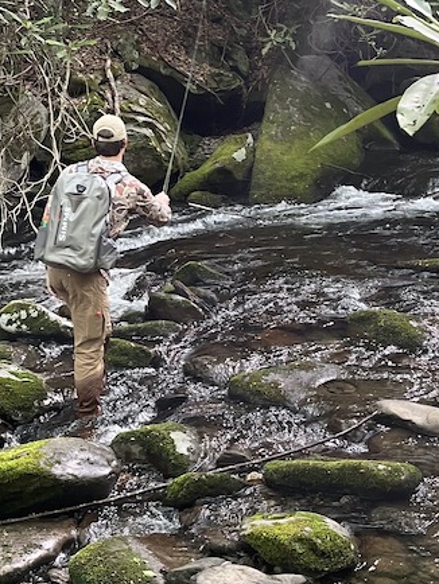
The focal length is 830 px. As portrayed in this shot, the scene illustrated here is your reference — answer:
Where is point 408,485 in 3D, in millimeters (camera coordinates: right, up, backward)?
(1167, -1186, -5122)

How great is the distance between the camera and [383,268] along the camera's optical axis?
954 centimetres

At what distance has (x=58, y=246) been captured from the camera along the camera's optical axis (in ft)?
21.2

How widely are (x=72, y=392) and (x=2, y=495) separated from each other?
192 cm

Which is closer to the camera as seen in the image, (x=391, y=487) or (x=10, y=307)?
(x=391, y=487)

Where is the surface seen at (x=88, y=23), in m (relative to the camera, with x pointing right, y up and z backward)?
(-1.36, 2.80, -8.65)

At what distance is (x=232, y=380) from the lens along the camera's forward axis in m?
6.78

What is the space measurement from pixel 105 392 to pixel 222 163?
243 inches

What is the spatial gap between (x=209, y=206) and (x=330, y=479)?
7.48 metres

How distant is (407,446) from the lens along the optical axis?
18.8ft

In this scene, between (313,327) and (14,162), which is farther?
(14,162)

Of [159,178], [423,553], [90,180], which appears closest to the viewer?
[423,553]

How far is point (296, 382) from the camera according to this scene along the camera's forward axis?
6.73 meters

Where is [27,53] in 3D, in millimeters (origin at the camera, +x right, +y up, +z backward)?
(-1874, 2345, -8171)

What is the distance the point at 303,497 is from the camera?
523 centimetres

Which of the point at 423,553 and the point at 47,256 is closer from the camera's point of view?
the point at 423,553

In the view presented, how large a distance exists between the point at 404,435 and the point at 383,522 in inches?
42.5

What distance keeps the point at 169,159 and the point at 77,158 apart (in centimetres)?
147

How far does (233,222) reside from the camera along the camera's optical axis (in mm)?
11679

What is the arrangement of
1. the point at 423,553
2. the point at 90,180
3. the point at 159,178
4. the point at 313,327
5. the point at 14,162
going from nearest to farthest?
the point at 423,553 → the point at 90,180 → the point at 313,327 → the point at 14,162 → the point at 159,178

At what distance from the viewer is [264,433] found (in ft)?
20.1

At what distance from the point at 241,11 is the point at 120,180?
29.1 ft

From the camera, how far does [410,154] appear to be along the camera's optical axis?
13.9m
